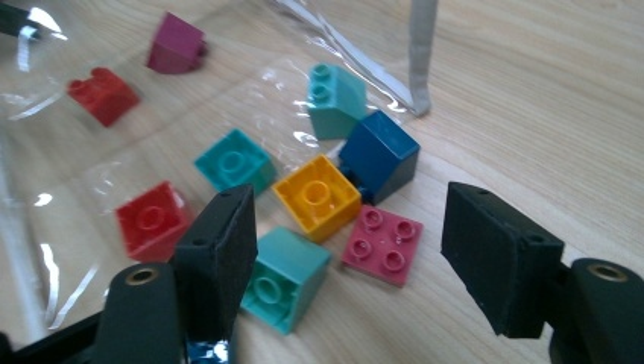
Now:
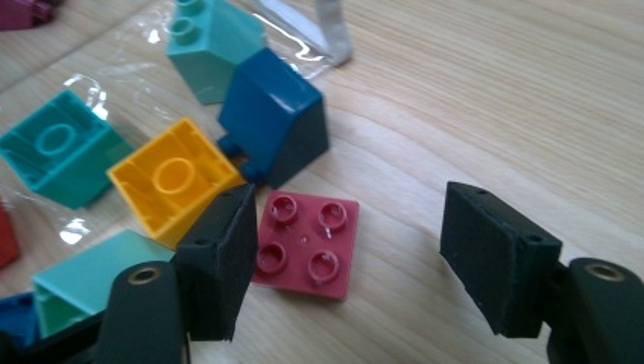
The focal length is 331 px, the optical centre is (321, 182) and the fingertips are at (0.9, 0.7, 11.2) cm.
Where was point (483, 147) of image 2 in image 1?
[528, 186]
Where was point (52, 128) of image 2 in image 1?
[228, 153]
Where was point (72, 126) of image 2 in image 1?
[241, 153]
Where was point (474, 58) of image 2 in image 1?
[524, 116]
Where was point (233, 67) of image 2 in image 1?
[354, 120]
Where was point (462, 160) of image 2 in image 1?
[512, 194]
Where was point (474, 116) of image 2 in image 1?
[522, 161]
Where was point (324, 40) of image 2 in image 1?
[411, 98]
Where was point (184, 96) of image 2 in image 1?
[305, 132]
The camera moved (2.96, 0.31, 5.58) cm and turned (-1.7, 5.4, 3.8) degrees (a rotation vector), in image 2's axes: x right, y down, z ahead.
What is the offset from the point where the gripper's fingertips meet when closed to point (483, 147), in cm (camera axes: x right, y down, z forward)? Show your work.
Same point in image 1: (528, 186)
Lens distortion: small
Without the rotation = (528, 186) rotated by (1.7, -5.4, -3.8) degrees = (487, 164)
Disparity in y = 164 − 147 = 17 px
Pixels from centre = 164 − 182 = -18 px
Depth = (focal length × move down − pixels from centre × move ahead) / disparity = (331 × 0.31 − (-18) × 5.58) / 17 = (102.61 − (-100.44)) / 17 = 203.05 / 17 = 11.9 cm
Right of the camera = (x − centre x) × depth / focal length = (483 − 321) × 11.9 / 331 = 5.8 cm
Down from the camera = (y − centre y) × depth / focal length = (147 − 182) × 11.9 / 331 = -1.3 cm
From the fingertips = (right, down, depth) − fingertips = (5.8, -1.3, 11.9) − (0.9, 0.7, 11.2) = (4.9, -2.0, 0.7) cm
Would the fingertips close on that exact spot? maybe
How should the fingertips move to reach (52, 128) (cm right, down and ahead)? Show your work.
Same point in image 1: (228, 153)
Lens distortion: small
Without the rotation = (228, 153) rotated by (1.7, -5.4, -3.8) degrees = (191, 149)
Disparity in x = 191 − 52 = 139 px
Pixels from centre = 191 − 321 = -130 px
Depth = (focal length × move right − pixels from centre × move ahead) / disparity = (331 × 2.96 − (-130) × 5.58) / 139 = (979.76 − (-725.4)) / 139 = 1705.16 / 139 = 12.3 cm
Right of the camera = (x − centre x) × depth / focal length = (52 − 321) × 12.3 / 331 = -10.0 cm
Down from the camera = (y − centre y) × depth / focal length = (128 − 182) × 12.3 / 331 = -2.0 cm
From the fingertips = (right, down, depth) − fingertips = (-10.0, -2.0, 12.3) − (0.9, 0.7, 11.2) = (-10.9, -2.7, 1.1) cm
Would the fingertips close on that exact spot? no
